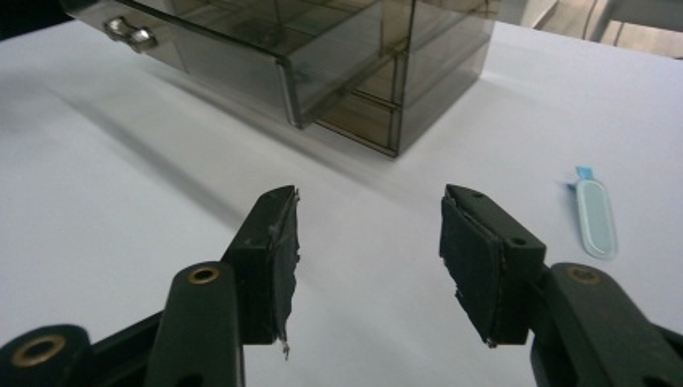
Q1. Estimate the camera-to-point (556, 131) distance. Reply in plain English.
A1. 239 millimetres, roughly.

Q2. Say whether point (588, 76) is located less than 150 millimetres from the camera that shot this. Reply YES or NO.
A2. NO

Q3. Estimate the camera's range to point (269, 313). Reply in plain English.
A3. Roughly 73 millimetres from the viewpoint.

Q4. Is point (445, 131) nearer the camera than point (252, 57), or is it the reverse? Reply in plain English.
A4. The closer one is point (252, 57).

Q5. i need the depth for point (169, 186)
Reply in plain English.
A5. 218 millimetres or so.

